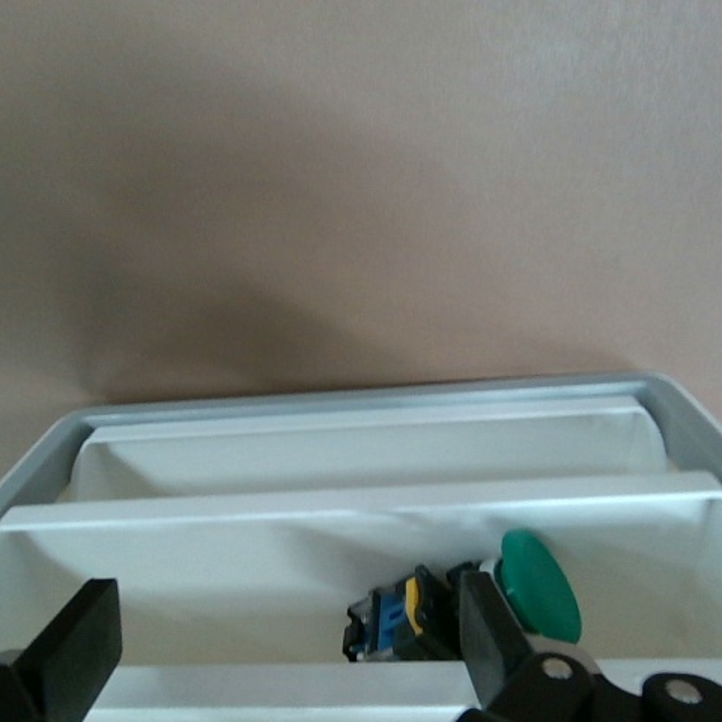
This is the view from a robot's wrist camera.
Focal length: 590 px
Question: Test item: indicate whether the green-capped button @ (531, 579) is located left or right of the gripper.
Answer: right

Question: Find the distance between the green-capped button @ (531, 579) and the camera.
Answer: approximately 7.3 inches

